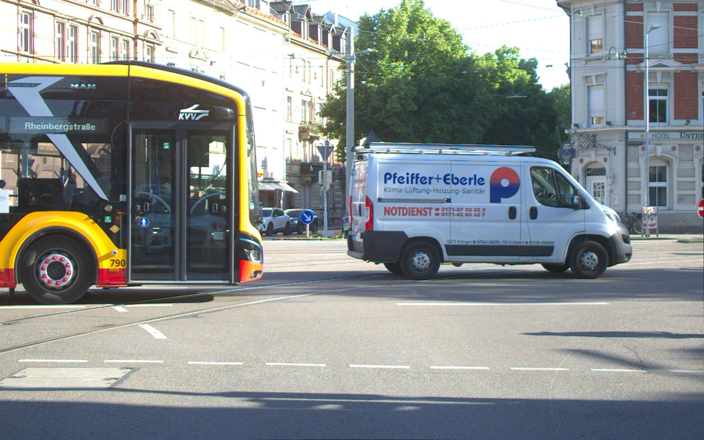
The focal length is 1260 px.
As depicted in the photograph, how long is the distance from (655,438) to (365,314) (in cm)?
771

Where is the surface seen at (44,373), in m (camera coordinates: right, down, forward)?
(-2.50, 1.28, 10.31)

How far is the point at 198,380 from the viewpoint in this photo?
391 inches

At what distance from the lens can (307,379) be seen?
10.1 metres

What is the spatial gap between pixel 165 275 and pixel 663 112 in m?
50.5

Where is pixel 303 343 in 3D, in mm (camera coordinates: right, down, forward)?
(-469, 1274, 12652)

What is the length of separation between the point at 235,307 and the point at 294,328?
2435mm

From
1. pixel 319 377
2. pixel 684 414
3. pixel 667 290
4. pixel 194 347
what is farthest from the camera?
pixel 667 290

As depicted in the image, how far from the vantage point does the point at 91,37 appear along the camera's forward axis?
67.2 meters

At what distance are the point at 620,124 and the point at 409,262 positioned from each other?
3847 centimetres

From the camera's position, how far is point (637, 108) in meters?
57.5

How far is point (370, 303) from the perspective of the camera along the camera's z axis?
17160mm

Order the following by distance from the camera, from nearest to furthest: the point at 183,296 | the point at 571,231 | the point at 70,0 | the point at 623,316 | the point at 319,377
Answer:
the point at 319,377, the point at 623,316, the point at 183,296, the point at 571,231, the point at 70,0

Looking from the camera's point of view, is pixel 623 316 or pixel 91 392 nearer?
pixel 91 392

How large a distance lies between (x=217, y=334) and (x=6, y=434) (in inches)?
215

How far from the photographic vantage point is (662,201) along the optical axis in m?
57.9

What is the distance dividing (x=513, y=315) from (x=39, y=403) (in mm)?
8086

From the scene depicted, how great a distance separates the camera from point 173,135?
655 inches

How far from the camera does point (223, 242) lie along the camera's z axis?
1679 cm

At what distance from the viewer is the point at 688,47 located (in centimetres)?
5746

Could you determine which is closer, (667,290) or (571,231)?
(667,290)

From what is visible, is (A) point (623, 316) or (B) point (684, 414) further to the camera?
(A) point (623, 316)

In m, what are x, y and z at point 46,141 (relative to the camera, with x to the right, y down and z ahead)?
(-3.99, -0.97, 16.52)
